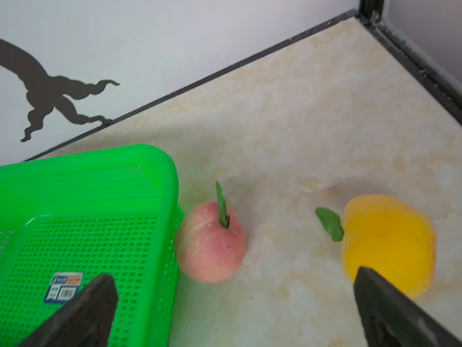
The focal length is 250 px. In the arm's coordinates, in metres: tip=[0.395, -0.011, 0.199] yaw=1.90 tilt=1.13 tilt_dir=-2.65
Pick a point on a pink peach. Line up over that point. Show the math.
Pink peach: at (210, 242)
Going straight down, the gripper lands at: (300, 321)
Error right in the picture ≈ -0.067 m
Error up in the picture ≈ 0.056 m
Picture right, in the arm's axes = (cos(yaw), sin(yaw)) = (cos(1.90), sin(1.90)) = (-0.323, 0.946)
Picture up, in the arm's axes = (-sin(yaw), cos(yaw)) = (-0.946, -0.323)
Move = error right × picture right + error up × picture up = -0.067 × (-0.323, 0.946) + 0.056 × (-0.946, -0.323) = (-0.031, -0.081) m
Target = tip + move = (0.395, -0.011) + (-0.031, -0.081) = (0.364, -0.092) m
Length of the move = √((-0.031)² + (-0.081)²) = 0.087 m
Lined up to begin with (within 0.02 m)? 0.087 ≥ 0.02, so no
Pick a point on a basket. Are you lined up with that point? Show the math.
Basket: at (80, 161)
Going straight down, the gripper lands at: (300, 321)
Error right in the picture ≈ -0.241 m
Error up in the picture ≈ 0.157 m
Picture right, in the arm's axes = (cos(yaw), sin(yaw)) = (cos(1.90), sin(1.90)) = (-0.323, 0.946)
Picture up, in the arm's axes = (-sin(yaw), cos(yaw)) = (-0.946, -0.323)
Move = error right × picture right + error up × picture up = -0.241 × (-0.323, 0.946) + 0.157 × (-0.946, -0.323) = (-0.071, -0.279) m
Target = tip + move = (0.395, -0.011) + (-0.071, -0.279) = (0.324, -0.290) m
Length of the move = √((-0.071)² + (-0.279)²) = 0.288 m
Lined up (within 0.02 m)? 0.288 ≥ 0.02, so no
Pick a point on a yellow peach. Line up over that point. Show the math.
Yellow peach: at (386, 237)
Going straight down, the gripper lands at: (300, 321)
Error right in the picture ≈ 0.081 m
Error up in the picture ≈ 0.044 m
Picture right, in the arm's axes = (cos(yaw), sin(yaw)) = (cos(1.90), sin(1.90)) = (-0.323, 0.946)
Picture up, in the arm's axes = (-sin(yaw), cos(yaw)) = (-0.946, -0.323)
Move = error right × picture right + error up × picture up = 0.081 × (-0.323, 0.946) + 0.044 × (-0.946, -0.323) = (-0.068, 0.062) m
Target = tip + move = (0.395, -0.011) + (-0.068, 0.062) = (0.327, 0.051) m
Length of the move = √((-0.068)² + 0.062²) = 0.092 m
Lined up to begin with (within 0.02 m)? 0.092 ≥ 0.02, so no
